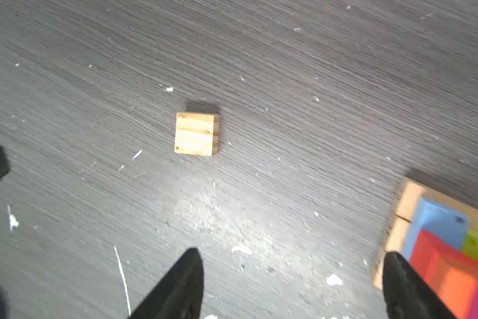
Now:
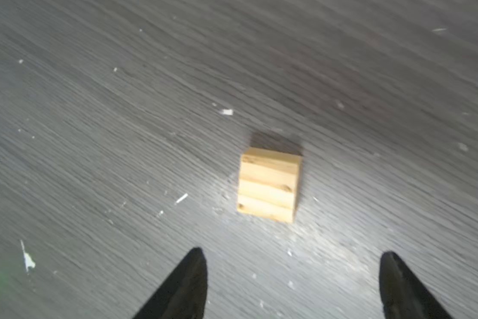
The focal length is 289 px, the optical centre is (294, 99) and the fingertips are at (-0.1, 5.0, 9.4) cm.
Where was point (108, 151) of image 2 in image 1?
[82, 125]
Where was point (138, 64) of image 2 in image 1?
[107, 61]
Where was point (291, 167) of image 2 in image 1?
[210, 117]
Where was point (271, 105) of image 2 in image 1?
[198, 82]
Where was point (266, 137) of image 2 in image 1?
[196, 104]
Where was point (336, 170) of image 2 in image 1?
[242, 122]
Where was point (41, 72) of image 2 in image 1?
[33, 71]
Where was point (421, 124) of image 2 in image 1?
[291, 87]
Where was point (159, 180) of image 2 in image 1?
[120, 142]
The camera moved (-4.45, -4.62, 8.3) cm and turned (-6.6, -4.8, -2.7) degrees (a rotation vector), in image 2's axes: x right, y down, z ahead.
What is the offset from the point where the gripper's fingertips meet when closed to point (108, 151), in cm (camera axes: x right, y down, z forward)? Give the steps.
Same point in image 1: (82, 125)
Lens distortion: small
Without the rotation = (82, 125) rotated by (6.6, 4.8, 2.7) degrees = (117, 82)
Shift in y = 82 − 151 = -69 px
Pixels from centre = 82 − 99 = -17 px
Depth = (focal length × move down − pixels from centre × move ahead) ÷ shift = (289 × (-4.62) − (-17) × 8.3) ÷ (-69) = (-1335.18 − (-141.1)) ÷ (-69) = -1194.08 ÷ (-69) = 17.3 cm
Right of the camera ≈ -11.1 cm
Down from the camera ≈ 2.9 cm
Offset = (right, down, depth) − fingertips = (-11.1, 2.9, 17.3) − (-0.1, 5.0, 9.4) = (-11.0, -2.1, 7.9) cm
If I closed now, would that point be between the fingertips? no
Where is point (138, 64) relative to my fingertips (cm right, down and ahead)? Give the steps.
Same point in image 1: (107, 61)
Lens distortion: small
Without the rotation = (107, 61) rotated by (6.6, 4.8, 2.7) degrees = (139, 21)
Shift in y = 21 − 64 = -43 px
Pixels from centre = 21 − 99 = -78 px
Depth = (focal length × move down − pixels from centre × move ahead) ÷ shift = (289 × (-4.62) − (-78) × 8.3) ÷ (-43) = (-1335.18 − (-647.4)) ÷ (-43) = -687.78 ÷ (-43) = 16.0 cm
Right of the camera = (x − centre x) × depth ÷ focal length = (138 − 294) × 16.0 ÷ 289 = -8.6 cm
Down from the camera = (y − centre y) × depth ÷ focal length = (64 − 99) × 16.0 ÷ 289 = -1.9 cm
Offset = (right, down, depth) − fingertips = (-8.6, -1.9, 16.0) − (-0.1, 5.0, 9.4) = (-8.5, -6.9, 6.6) cm
If I closed now, would that point be between the fingertips? no
